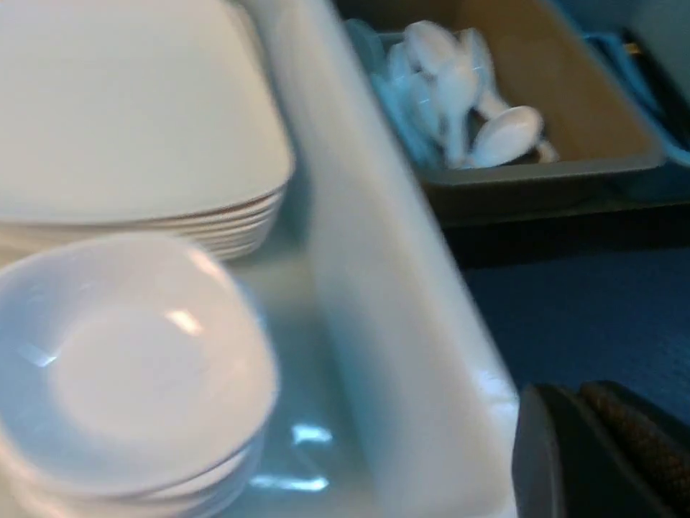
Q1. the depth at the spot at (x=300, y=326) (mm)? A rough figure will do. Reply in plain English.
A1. The distance from the camera to the spot at (x=300, y=326) comes out to 449mm.

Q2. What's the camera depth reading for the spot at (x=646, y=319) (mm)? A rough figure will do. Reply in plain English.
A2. The spot at (x=646, y=319) has a depth from the camera of 528mm.

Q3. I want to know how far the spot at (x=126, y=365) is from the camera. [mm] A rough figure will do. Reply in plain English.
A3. In camera coordinates, the spot at (x=126, y=365) has a depth of 305mm.

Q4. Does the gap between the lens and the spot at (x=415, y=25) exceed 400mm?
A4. Yes.

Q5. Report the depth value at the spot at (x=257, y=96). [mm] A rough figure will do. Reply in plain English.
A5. The scene depth at the spot at (x=257, y=96) is 466mm.

